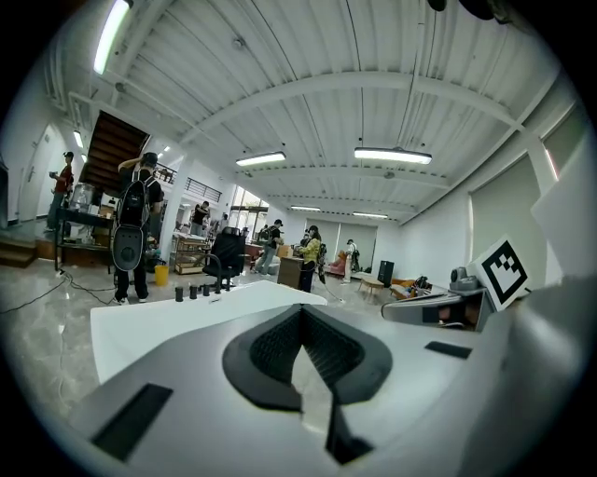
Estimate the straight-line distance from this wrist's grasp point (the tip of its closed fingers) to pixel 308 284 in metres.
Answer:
2.74

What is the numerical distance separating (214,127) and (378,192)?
4151 mm

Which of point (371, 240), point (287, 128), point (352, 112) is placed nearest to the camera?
point (352, 112)

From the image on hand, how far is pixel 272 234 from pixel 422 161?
3456 mm

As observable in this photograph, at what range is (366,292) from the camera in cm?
380.5

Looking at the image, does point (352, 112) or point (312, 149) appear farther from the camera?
point (312, 149)

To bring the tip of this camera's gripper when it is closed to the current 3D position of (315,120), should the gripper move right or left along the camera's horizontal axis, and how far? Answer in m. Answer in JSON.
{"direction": "right", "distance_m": 0.227}

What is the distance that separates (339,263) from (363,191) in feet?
9.56

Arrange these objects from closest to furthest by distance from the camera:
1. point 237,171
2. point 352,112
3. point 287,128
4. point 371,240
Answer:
1. point 352,112
2. point 287,128
3. point 237,171
4. point 371,240

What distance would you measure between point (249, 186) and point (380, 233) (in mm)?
5138

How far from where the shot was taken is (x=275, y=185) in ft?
14.66

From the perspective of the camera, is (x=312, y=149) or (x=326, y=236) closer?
(x=312, y=149)

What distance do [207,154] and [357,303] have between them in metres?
5.03

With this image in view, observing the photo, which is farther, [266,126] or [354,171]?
[354,171]

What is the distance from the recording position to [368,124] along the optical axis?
1.56 metres

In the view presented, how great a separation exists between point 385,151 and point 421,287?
9.549 ft

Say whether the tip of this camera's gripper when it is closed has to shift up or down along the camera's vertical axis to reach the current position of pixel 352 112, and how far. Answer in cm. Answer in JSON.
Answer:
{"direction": "up", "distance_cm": 171.9}

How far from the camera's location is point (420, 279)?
8.467ft

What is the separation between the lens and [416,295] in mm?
2369

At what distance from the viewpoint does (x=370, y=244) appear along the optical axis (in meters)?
5.08

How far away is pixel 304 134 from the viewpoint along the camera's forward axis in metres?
2.05

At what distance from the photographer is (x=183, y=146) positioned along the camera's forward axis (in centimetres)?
221.2

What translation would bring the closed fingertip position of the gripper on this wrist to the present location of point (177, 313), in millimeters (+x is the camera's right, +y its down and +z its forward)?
(-687, 372, 468)

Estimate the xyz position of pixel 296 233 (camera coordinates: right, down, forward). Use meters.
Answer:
(-0.141, -0.155, 5.506)

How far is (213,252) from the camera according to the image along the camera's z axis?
213.3 centimetres

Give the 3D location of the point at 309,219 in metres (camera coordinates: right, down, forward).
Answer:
(0.372, -0.706, 5.477)

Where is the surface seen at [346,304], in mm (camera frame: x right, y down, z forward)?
(988, 1419, 2729)
